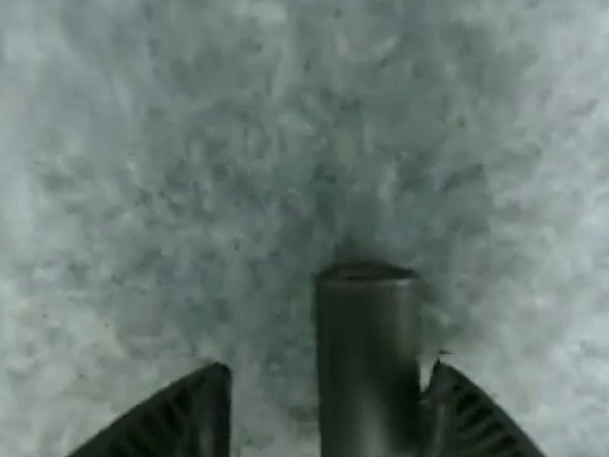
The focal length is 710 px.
Operator: What's the distance from my viewpoint to the point at (380, 147)? Reply in plain English.
Robot: 124 millimeters, roughly.
Operator: distance from camera to the point at (37, 369)? Reply in plain English.
Robot: About 125 millimeters from the camera.
Operator: Please determine how far apart the point at (37, 369) and the point at (442, 326) are. Reply in plain English.
Robot: Just about 73 millimeters.
Operator: Say how far the point at (128, 239) is from the point at (154, 193). Reply in plain English.
Robot: Straight line: 9 millimeters.
Operator: Kindly provide the distance between the point at (380, 147) and the point at (242, 250). Reply in plain English.
Robot: Roughly 30 millimeters.
Operator: At what distance from the camera does the point at (154, 193) appear? Reply in plain English.
Robot: It's 123 millimeters away.
